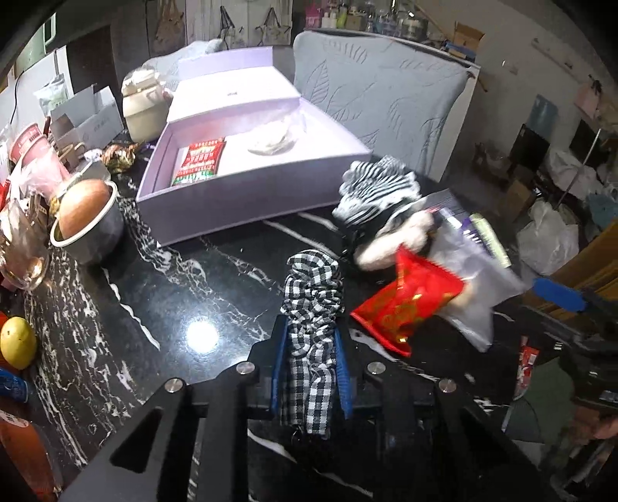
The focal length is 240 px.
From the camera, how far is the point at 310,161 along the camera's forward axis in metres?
0.191

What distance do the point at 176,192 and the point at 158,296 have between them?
87mm

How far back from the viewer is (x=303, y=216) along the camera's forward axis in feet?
0.757

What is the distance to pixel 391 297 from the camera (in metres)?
0.143

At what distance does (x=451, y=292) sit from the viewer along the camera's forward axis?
0.128 meters

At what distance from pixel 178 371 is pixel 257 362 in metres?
0.096

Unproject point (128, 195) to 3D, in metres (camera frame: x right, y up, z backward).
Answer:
(-0.251, 0.092, -0.253)

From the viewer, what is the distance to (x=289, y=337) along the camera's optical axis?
106mm

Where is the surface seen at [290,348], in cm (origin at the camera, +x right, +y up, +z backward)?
(-0.8, -4.0, -10.3)

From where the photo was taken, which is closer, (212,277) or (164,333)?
(164,333)

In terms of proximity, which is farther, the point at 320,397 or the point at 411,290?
the point at 411,290

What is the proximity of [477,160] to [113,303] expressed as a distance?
2.678m

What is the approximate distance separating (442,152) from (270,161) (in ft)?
4.870

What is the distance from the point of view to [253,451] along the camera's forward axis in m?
0.109

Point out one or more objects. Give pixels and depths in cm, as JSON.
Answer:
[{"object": "red snack bag", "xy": [409, 305], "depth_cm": 13.3}, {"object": "black-and-white checked scrunchie", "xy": [312, 305], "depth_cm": 10.9}, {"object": "red packet", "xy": [201, 161], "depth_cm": 26.9}, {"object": "cream plush toy", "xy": [391, 243], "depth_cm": 15.8}, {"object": "black marble table", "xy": [173, 293], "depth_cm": 17.2}, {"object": "white cloth", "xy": [273, 141], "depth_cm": 28.9}]

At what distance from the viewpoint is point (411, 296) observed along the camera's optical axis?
13.3 cm

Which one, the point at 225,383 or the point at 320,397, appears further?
the point at 320,397

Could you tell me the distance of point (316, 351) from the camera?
0.100m
